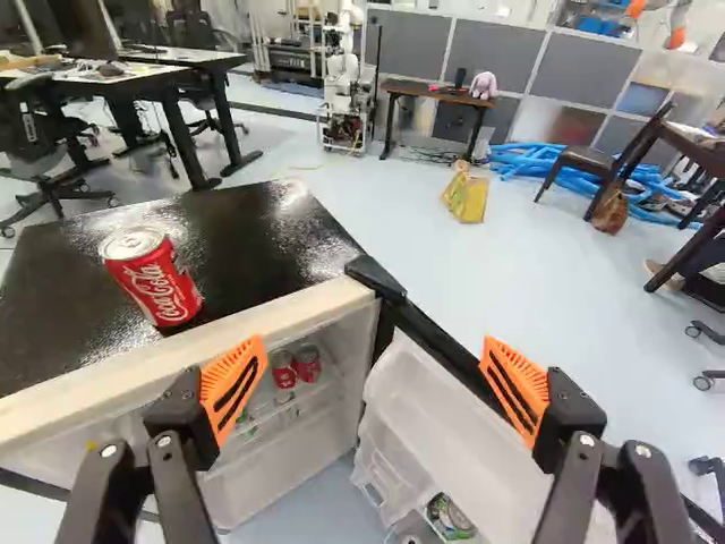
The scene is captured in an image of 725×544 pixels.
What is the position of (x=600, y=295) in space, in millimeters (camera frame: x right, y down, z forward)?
(1414, 70, 1665)

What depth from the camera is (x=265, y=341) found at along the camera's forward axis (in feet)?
1.057

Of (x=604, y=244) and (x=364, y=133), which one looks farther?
(x=364, y=133)

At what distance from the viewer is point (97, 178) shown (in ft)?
6.811

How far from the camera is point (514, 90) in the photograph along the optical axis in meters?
2.796

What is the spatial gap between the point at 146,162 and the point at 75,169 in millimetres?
486

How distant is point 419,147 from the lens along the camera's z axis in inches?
127.70

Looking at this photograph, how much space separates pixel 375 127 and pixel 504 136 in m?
1.496

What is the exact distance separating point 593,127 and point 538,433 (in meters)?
3.965

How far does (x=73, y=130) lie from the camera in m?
1.630

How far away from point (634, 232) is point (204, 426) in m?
3.216

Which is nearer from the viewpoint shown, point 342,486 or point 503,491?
point 503,491

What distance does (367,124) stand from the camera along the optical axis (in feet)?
9.439

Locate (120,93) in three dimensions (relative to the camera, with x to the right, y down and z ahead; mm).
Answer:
(-1158, -873, 1191)

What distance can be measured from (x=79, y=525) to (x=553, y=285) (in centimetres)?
202.2

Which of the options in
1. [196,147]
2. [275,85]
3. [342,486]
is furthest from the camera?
[275,85]

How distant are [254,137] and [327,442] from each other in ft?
10.625

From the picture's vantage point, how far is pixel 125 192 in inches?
77.28

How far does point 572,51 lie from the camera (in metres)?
2.479

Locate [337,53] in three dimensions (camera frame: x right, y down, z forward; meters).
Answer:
(-0.323, -2.050, 2.378)

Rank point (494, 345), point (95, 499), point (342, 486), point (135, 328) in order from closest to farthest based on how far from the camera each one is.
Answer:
point (95, 499) → point (494, 345) → point (135, 328) → point (342, 486)

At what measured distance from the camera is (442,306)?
1474mm
